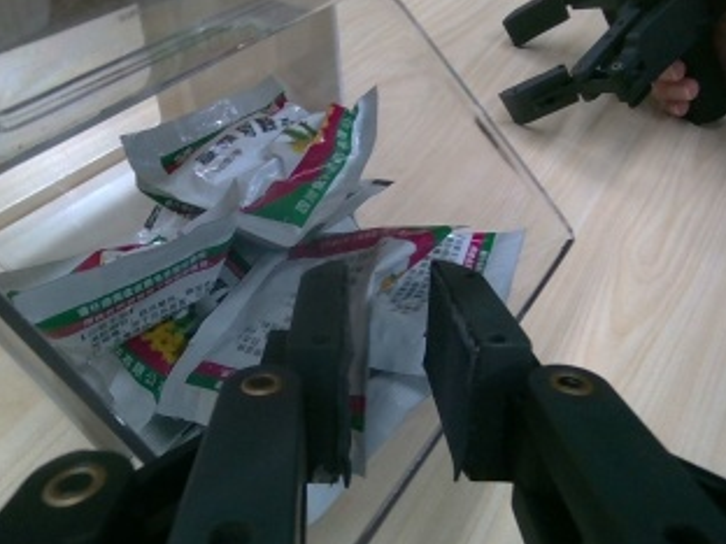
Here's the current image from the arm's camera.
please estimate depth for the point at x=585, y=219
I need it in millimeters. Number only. 274
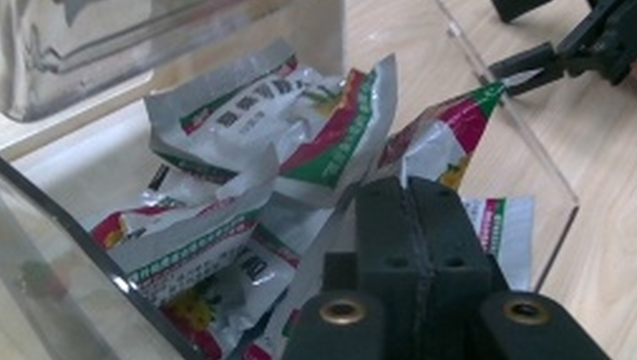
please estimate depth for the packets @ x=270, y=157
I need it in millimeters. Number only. 166
